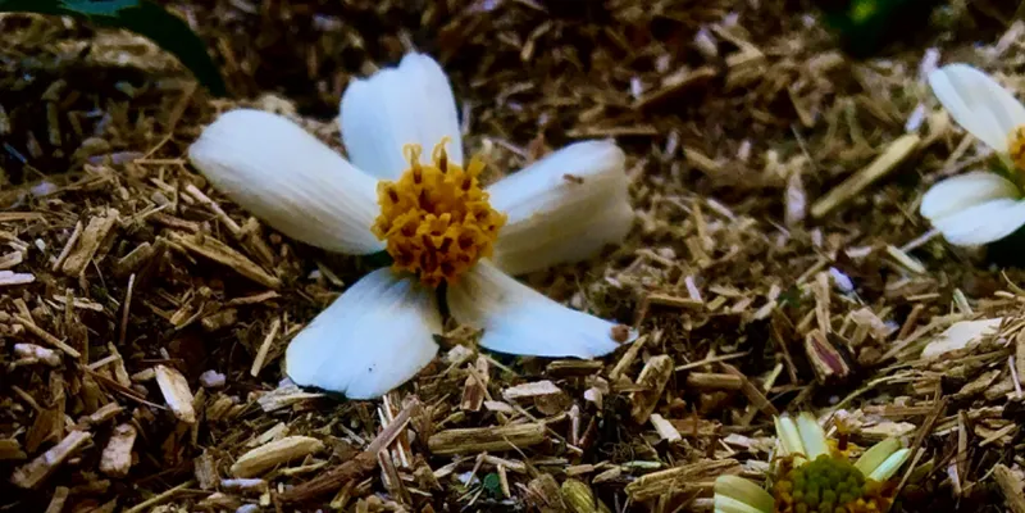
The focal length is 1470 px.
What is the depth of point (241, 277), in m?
0.102
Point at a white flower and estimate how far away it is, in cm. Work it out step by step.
Location: (419, 227)
Opposite edges: (188, 154), (634, 335)
Size in pixels = √((634 − 188)² + (335 − 154)²) = 481 px
Actual size ≈ 3.4 cm
Depth = focal length × actual size ÷ size in pixels = 1470 × 3.4 ÷ 481 = 10.4 cm
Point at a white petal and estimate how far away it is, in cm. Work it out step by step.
Location: (288, 181)
Opposite edges: (204, 130), (381, 245)
Size in pixels = √((381 − 204)² + (245 − 130)²) = 211 px
Actual size ≈ 1.5 cm
Depth = focal length × actual size ÷ size in pixels = 1470 × 1.5 ÷ 211 = 10.5 cm
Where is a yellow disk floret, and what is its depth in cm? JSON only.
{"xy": [436, 217], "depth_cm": 10.3}
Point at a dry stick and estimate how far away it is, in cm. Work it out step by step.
Location: (352, 463)
Opposite edges: (282, 502), (418, 405)
Size in pixels = √((418 − 282)² + (502 − 405)²) = 167 px
Actual size ≈ 1.0 cm
Depth = focal length × actual size ÷ size in pixels = 1470 × 1.0 ÷ 167 = 8.8 cm
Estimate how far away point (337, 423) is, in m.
0.095
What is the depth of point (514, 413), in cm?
9.5
